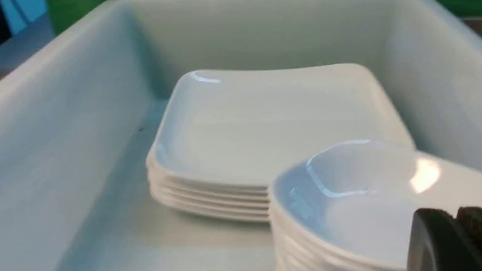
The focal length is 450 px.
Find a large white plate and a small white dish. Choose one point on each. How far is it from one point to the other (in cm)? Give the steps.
Large white plate: at (251, 120), depth ≈ 47.6 cm
Small white dish: at (351, 194), depth ≈ 29.4 cm
Offset in the image plane ≈ 9.1 cm
Depth offset = 47.6 − 29.4 = 18.2 cm
Distance = √(offset in the image plane² + depth offset²) = √(9.1² + 18.2²) = 20.3 cm
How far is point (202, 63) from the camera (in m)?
0.616
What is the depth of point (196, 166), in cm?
40.1
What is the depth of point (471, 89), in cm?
37.4
